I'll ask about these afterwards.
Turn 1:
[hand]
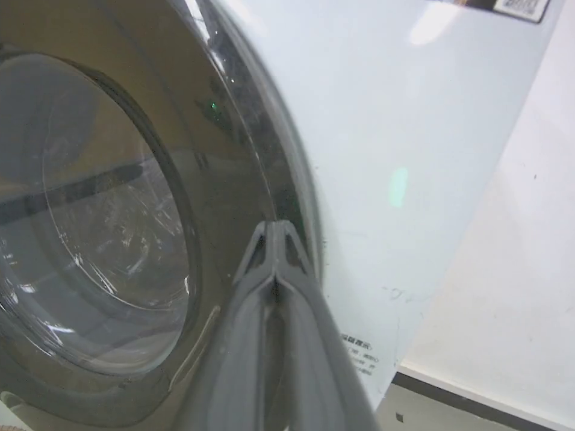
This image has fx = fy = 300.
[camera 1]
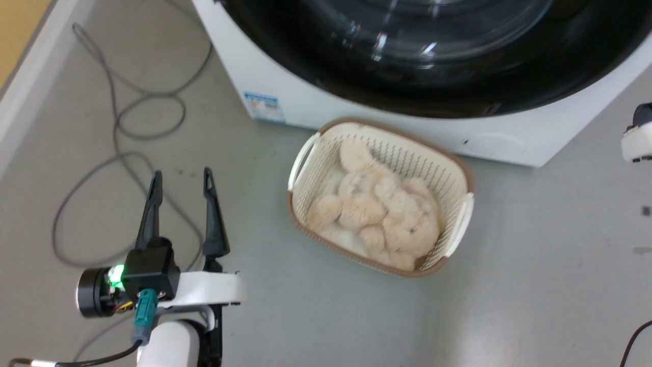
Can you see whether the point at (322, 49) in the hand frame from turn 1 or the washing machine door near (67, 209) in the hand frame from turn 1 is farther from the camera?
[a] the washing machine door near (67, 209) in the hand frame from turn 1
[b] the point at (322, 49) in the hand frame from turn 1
[a] the washing machine door near (67, 209) in the hand frame from turn 1
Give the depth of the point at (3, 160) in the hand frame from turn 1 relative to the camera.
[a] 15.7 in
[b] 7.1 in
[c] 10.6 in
[c] 10.6 in
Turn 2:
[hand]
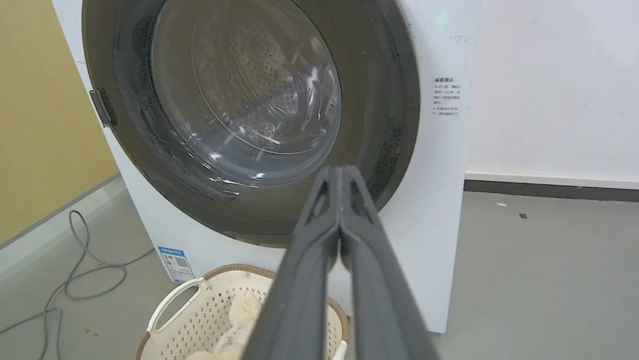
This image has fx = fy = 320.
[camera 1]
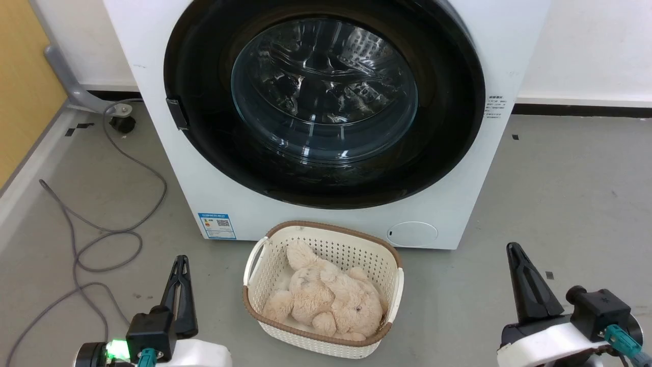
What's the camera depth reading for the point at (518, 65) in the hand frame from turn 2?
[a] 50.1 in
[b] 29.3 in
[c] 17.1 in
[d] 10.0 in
[b] 29.3 in
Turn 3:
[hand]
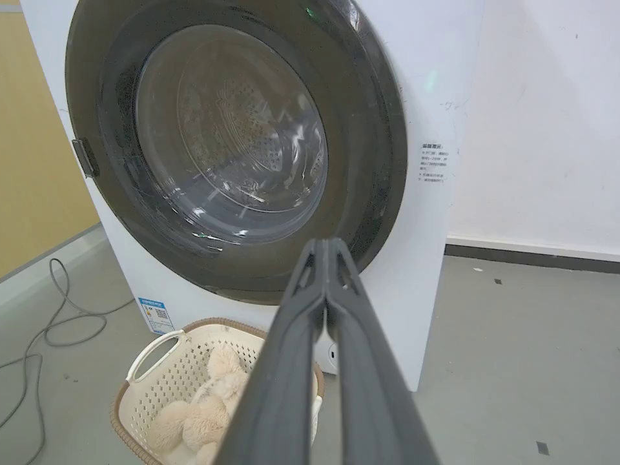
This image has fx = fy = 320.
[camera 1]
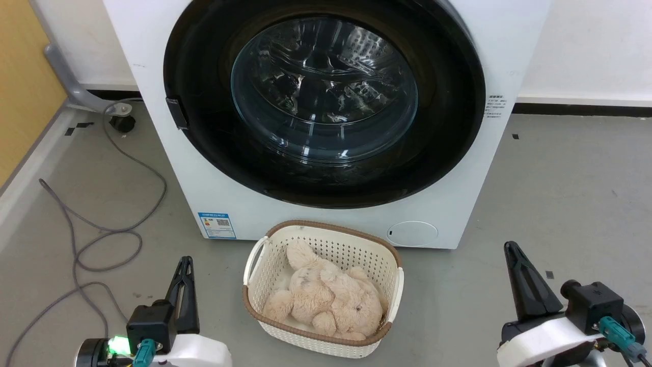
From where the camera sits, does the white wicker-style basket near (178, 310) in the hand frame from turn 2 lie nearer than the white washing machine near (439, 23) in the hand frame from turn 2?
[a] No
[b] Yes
[a] No
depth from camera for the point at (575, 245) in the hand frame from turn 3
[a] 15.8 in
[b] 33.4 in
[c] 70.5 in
[b] 33.4 in
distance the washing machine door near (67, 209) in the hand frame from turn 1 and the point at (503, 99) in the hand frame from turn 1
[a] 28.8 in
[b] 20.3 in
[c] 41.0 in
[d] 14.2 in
[d] 14.2 in
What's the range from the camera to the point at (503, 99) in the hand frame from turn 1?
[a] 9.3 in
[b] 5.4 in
[b] 5.4 in
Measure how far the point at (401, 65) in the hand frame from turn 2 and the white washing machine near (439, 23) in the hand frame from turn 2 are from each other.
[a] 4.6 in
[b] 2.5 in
[b] 2.5 in
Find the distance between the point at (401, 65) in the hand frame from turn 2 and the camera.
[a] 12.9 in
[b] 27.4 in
[a] 12.9 in
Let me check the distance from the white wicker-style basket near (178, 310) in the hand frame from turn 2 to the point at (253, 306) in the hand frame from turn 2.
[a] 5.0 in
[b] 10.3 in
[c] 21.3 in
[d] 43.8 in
[a] 5.0 in
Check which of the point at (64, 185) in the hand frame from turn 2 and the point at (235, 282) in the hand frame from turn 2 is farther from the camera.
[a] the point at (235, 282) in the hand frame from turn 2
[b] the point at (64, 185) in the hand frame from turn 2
[b] the point at (64, 185) in the hand frame from turn 2
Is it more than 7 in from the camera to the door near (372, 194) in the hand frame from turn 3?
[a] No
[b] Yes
[b] Yes
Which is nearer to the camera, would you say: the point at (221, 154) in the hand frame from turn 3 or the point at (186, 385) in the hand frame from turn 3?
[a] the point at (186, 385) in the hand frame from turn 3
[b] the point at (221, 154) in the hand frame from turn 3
[b] the point at (221, 154) in the hand frame from turn 3
